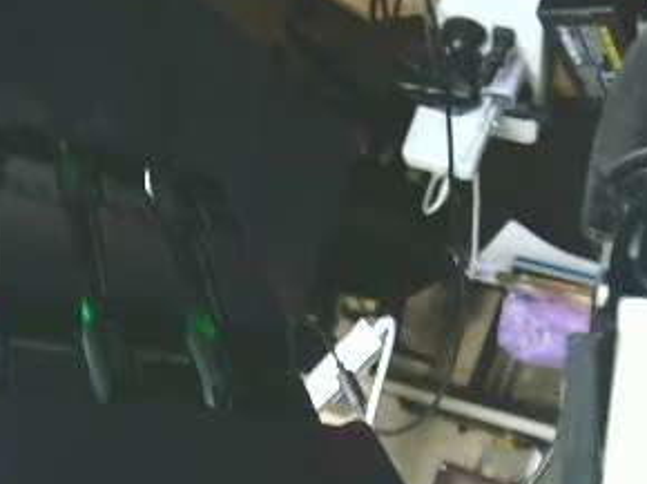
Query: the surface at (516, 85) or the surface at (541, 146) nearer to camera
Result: surface at (516, 85)
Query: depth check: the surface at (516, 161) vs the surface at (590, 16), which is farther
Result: surface at (516, 161)
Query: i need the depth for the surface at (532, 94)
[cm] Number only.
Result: 66.3
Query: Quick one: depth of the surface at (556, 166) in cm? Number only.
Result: 73.8
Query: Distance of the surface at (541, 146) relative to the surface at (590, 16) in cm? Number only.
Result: 24.5
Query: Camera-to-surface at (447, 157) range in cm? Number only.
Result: 70.7
